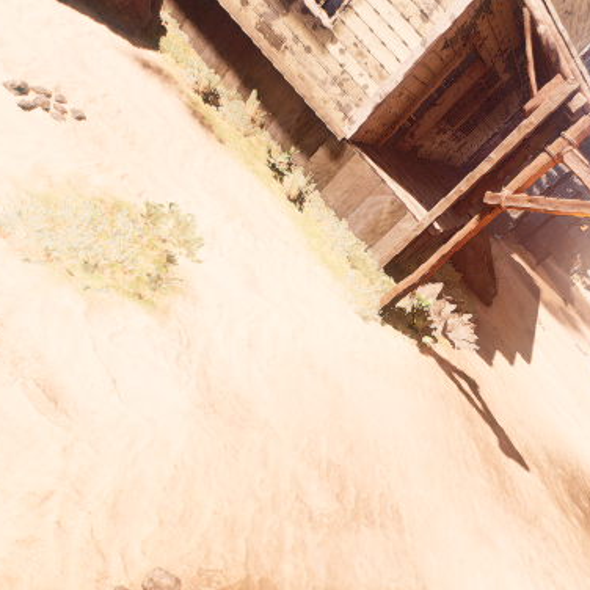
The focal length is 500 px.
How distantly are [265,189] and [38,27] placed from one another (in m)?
2.98

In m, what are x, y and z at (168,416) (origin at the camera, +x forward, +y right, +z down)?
(3.46, -0.82, 0.82)

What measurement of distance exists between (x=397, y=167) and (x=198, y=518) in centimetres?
732

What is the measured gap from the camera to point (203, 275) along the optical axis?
15.8 ft

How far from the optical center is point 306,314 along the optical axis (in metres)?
5.54

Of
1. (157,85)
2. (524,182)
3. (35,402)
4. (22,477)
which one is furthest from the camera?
(157,85)

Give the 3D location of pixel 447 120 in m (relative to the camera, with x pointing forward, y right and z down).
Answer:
(11.05, 3.47, -3.91)

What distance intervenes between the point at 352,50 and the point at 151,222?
4537 millimetres

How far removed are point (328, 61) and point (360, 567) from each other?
22.5ft

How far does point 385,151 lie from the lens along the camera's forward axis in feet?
29.8

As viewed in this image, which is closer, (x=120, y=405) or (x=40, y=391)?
(x=40, y=391)

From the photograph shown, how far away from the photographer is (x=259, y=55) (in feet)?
27.3

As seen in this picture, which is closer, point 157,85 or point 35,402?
point 35,402

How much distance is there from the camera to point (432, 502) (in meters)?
4.71

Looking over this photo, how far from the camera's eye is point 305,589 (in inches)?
126

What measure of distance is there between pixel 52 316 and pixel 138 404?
78cm

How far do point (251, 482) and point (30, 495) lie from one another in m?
1.38

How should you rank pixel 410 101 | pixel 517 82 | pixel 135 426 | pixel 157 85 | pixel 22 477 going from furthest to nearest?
pixel 517 82 > pixel 410 101 > pixel 157 85 > pixel 135 426 > pixel 22 477

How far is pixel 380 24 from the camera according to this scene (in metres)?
7.23

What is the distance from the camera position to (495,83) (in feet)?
35.3

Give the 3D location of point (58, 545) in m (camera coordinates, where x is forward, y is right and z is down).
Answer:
(2.55, -1.12, 1.22)

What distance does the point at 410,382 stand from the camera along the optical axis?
609 cm

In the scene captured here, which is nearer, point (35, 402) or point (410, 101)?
point (35, 402)
